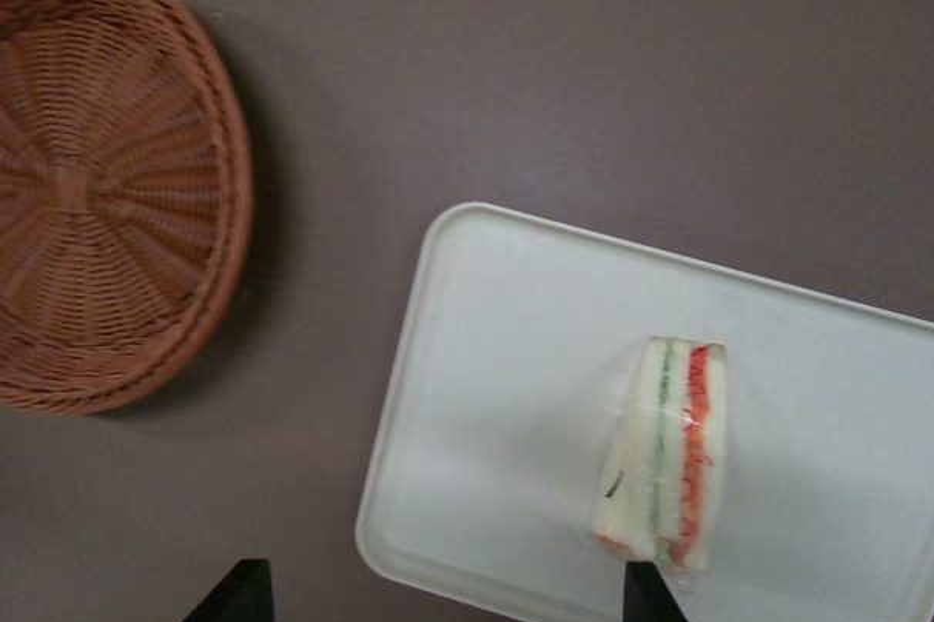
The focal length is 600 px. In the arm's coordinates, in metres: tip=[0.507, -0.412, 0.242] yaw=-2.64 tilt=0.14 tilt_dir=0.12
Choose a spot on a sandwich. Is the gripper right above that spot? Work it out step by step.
Sandwich: at (671, 454)
Where the gripper would land: (523, 413)
Offset right in the picture ≈ 0.093 m
Offset up in the picture ≈ -0.020 m
Picture right, in the arm's axes = (cos(yaw), sin(yaw)) = (cos(-2.64), sin(-2.64)) = (-0.877, -0.481)
Picture up, in the arm's axes = (-sin(yaw), cos(yaw)) = (0.481, -0.877)
Move = offset right × picture right + offset up × picture up = 0.093 × (-0.877, -0.481) + (-0.020) × (0.481, -0.877) = (-0.091, -0.027) m
Goal = tip + move = (0.507, -0.412) + (-0.091, -0.027) = (0.416, -0.439) m
Length of the move = √((-0.091)² + (-0.027)²) = 0.095 m
Lined up (within 0.02 m)? 0.095 ≥ 0.02, so no
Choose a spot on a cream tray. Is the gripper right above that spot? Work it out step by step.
Cream tray: at (509, 387)
Where the gripper would land: (523, 413)
Offset right in the picture ≈ -0.010 m
Offset up in the picture ≈ 0.018 m
Picture right, in the arm's axes = (cos(yaw), sin(yaw)) = (cos(-2.64), sin(-2.64)) = (-0.877, -0.481)
Picture up, in the arm's axes = (-sin(yaw), cos(yaw)) = (0.481, -0.877)
Move = offset right × picture right + offset up × picture up = -0.010 × (-0.877, -0.481) + 0.018 × (0.481, -0.877) = (0.017, -0.011) m
Goal = tip + move = (0.507, -0.412) + (0.017, -0.011) = (0.524, -0.423) m
Length of the move = √(0.017² + (-0.011)²) = 0.02025 m
Lined up (within 0.02 m)? 0.02025 ≥ 0.02, so no
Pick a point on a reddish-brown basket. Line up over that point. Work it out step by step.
Reddish-brown basket: at (91, 202)
Where the gripper would land: (523, 413)
Offset right in the picture ≈ -0.289 m
Offset up in the picture ≈ 0.146 m
Picture right, in the arm's axes = (cos(yaw), sin(yaw)) = (cos(-2.64), sin(-2.64)) = (-0.877, -0.481)
Picture up, in the arm's axes = (-sin(yaw), cos(yaw)) = (0.481, -0.877)
Move = offset right × picture right + offset up × picture up = -0.289 × (-0.877, -0.481) + 0.146 × (0.481, -0.877) = (0.324, 0.011) m
Goal = tip + move = (0.507, -0.412) + (0.324, 0.011) = (0.831, -0.401) m
Length of the move = √(0.324² + 0.011²) = 0.324 m
Lined up already (within 0.02 m)? 0.324 ≥ 0.02, so no
